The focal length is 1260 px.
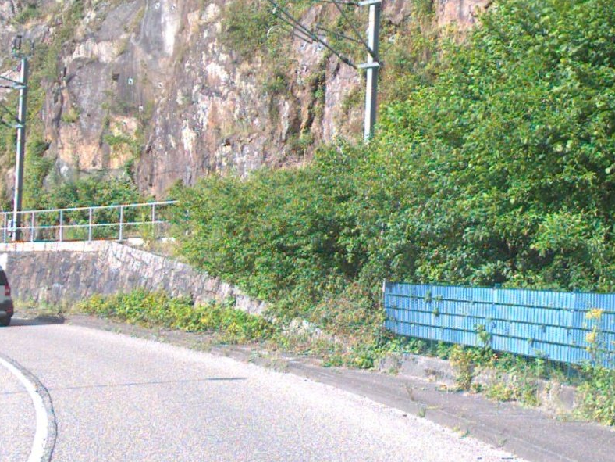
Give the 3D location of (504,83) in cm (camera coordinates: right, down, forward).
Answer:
(299, -213, 1903)

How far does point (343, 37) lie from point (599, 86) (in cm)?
2157

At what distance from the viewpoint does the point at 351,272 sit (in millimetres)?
27148

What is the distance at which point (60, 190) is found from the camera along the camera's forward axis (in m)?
54.9

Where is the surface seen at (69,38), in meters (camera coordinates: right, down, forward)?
(-12.17, -9.35, 65.84)

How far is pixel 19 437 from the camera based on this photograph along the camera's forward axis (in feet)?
44.2

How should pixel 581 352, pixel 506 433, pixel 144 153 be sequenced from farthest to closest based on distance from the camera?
pixel 144 153, pixel 581 352, pixel 506 433

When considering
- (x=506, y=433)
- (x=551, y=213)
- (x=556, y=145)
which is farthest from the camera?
(x=551, y=213)

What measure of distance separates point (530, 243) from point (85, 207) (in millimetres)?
38591

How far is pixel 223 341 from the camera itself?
90.0ft

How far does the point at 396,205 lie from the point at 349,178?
4.57 metres

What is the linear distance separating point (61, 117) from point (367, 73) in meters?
20.7

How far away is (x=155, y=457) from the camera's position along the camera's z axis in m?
11.6

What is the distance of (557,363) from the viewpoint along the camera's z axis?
610 inches

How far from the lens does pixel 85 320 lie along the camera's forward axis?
119 ft

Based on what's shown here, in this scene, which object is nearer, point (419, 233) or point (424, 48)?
point (419, 233)

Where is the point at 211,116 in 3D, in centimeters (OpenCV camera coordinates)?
(-360, -410, 4782)

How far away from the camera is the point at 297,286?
26978 millimetres

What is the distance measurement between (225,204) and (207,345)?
3.75m

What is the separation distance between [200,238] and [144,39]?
84.4 ft

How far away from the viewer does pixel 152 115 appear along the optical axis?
52.5m

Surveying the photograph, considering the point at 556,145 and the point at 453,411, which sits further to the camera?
the point at 556,145

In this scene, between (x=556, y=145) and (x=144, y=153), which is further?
(x=144, y=153)
